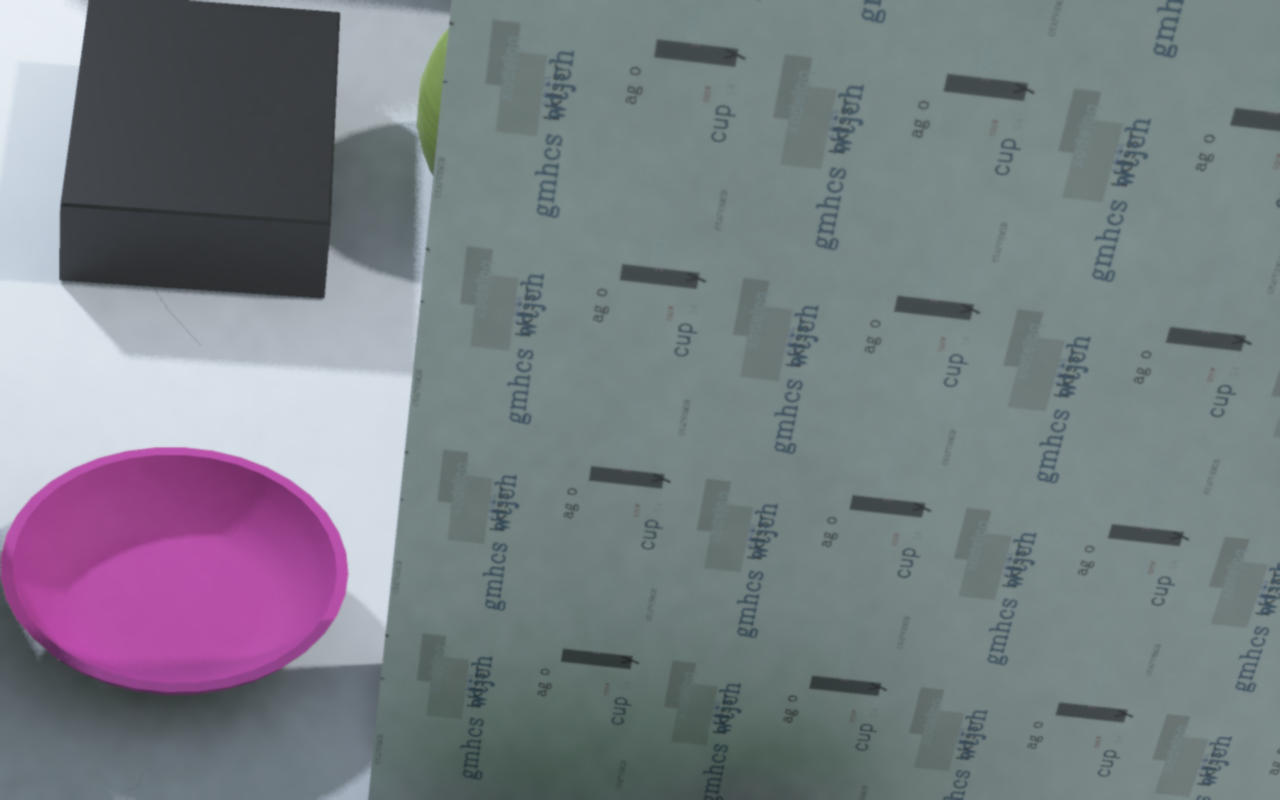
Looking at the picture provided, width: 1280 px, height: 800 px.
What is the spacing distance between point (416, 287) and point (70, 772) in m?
0.21

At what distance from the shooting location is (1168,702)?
0.81m

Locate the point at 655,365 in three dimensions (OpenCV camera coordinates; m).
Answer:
(0.003, -0.007, 0.745)

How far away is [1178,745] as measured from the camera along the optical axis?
2.686ft

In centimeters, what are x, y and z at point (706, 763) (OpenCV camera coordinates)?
(1.6, 8.7, 82.8)

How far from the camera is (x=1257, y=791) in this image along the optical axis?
0.83 m

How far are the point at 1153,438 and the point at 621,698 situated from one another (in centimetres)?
14.4

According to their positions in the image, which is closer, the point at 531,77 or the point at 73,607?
the point at 531,77

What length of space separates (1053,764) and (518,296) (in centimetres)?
18.8

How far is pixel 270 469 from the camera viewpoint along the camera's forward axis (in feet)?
2.98

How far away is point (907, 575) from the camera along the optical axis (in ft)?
2.57

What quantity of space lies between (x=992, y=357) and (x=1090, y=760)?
130 millimetres

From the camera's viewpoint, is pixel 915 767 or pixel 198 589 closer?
pixel 915 767

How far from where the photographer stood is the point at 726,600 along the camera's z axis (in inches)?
31.15

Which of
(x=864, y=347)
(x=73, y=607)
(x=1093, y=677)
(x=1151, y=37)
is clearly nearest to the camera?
(x=1151, y=37)

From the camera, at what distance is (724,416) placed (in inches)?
29.68

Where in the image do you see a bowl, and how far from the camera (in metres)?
[174,570], 0.895 metres

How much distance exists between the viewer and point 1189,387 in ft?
2.44
